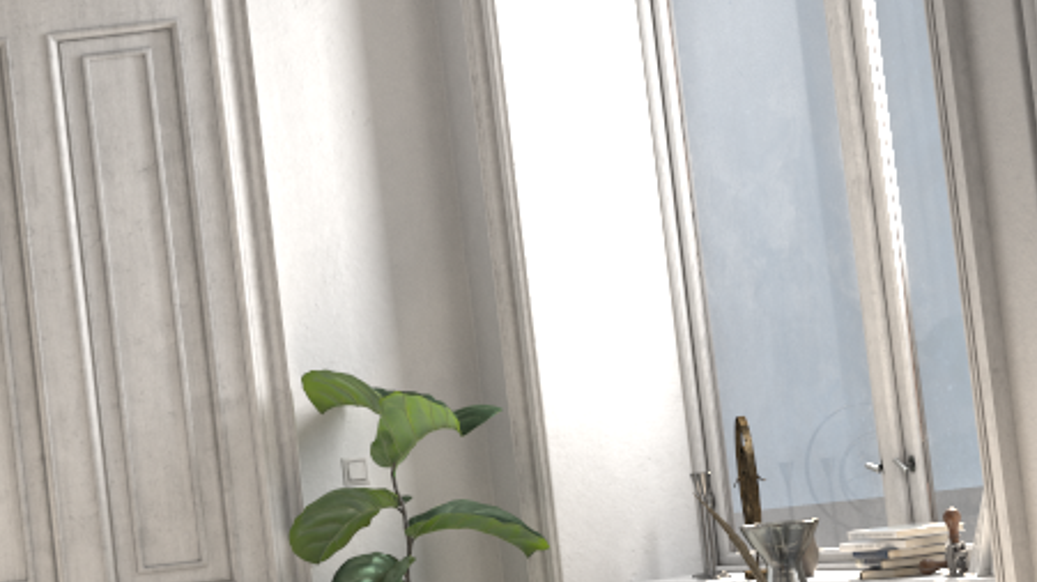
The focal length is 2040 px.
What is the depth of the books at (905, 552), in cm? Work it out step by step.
Edges: (851, 553), (946, 550)
Actual size ≈ 22.4 cm
Size in pixels = √((946 − 851)² + (553 − 550)²) = 95 px
Depth = focal length × actual size ÷ size in pixels = 2040 × 22.4 ÷ 95 = 481.0 cm
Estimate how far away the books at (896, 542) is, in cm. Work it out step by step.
Edges: (842, 545), (949, 540)
Actual size ≈ 25.3 cm
Size in pixels = √((949 − 842)² + (545 − 540)²) = 107 px
Depth = focal length × actual size ÷ size in pixels = 2040 × 25.3 ÷ 107 = 482.4 cm
